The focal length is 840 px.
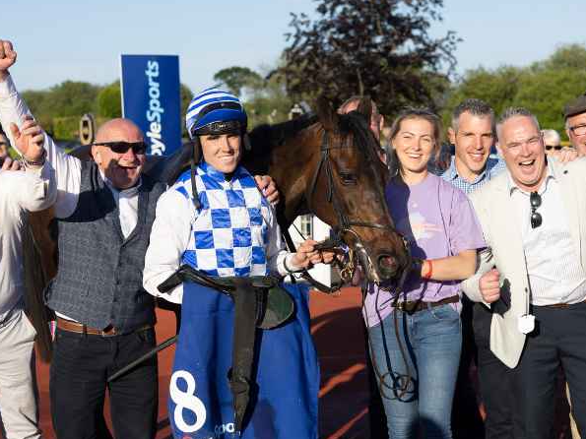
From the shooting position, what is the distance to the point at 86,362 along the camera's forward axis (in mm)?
3663

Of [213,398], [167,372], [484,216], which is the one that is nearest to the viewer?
[213,398]

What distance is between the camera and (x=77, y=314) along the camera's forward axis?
12.0 ft

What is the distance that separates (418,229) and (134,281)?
132cm

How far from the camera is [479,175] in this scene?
4.71 metres

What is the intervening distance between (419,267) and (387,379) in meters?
0.56

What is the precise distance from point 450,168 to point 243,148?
1.51m

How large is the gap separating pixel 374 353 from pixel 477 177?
52.9 inches

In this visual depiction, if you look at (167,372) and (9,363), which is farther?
(167,372)

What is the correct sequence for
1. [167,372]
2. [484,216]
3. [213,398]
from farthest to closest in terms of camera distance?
[167,372]
[484,216]
[213,398]

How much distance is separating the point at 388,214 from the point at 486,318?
2.65ft

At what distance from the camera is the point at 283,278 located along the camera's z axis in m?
3.64

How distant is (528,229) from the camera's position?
392 centimetres

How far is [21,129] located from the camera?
333cm

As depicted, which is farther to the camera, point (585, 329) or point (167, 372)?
point (167, 372)

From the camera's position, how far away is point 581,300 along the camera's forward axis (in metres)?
3.87

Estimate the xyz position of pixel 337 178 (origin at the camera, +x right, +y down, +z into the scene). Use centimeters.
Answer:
(21, -20, 400)

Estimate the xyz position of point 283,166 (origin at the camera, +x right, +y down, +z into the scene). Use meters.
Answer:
(-0.05, -0.27, 4.33)

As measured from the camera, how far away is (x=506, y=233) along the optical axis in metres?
3.93

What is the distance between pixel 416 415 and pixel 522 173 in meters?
1.23

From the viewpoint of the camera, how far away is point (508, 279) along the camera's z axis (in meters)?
3.91

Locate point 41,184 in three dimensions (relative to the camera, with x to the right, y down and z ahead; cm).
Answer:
(-103, -14, 343)
